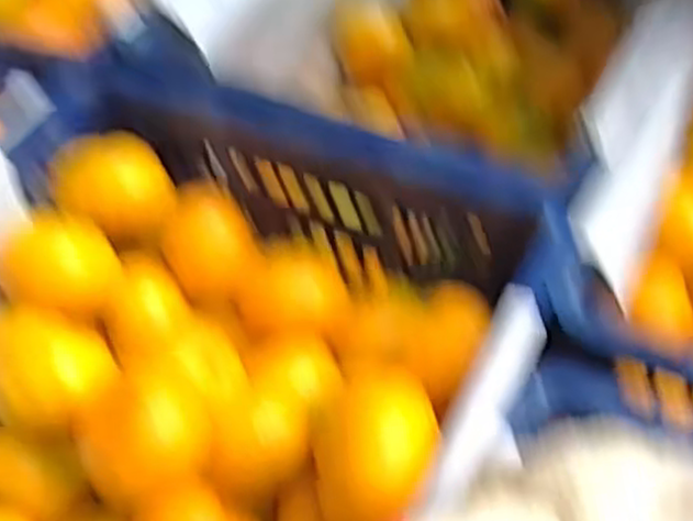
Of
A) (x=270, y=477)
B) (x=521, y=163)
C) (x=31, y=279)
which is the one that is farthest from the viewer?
(x=521, y=163)

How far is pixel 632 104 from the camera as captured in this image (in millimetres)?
560

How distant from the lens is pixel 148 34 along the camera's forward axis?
65.1 centimetres

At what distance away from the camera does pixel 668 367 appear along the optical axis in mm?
455

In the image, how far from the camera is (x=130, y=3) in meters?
0.66

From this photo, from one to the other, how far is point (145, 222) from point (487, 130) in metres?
0.38

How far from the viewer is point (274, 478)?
48.2 centimetres

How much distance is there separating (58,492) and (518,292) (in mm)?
301

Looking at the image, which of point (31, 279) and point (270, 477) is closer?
point (270, 477)

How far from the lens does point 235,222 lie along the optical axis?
0.59 m

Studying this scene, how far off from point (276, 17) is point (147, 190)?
0.730ft

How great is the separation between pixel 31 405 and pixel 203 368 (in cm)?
9.9

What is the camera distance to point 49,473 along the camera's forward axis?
51.7 cm

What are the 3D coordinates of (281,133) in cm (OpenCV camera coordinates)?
(-4.1, -8.1, 55.9)

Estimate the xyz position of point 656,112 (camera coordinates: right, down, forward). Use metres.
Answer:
(0.202, -0.095, 0.561)

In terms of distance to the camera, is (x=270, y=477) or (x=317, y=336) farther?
(x=317, y=336)

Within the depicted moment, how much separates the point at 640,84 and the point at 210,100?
0.28 m

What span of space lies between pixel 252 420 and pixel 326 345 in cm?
9.0

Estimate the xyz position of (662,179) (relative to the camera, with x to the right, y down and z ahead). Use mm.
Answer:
(208, -52, 562)

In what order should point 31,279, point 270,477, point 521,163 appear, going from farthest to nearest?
point 521,163 → point 31,279 → point 270,477

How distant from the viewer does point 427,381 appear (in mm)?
487

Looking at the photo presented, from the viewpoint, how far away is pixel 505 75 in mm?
883
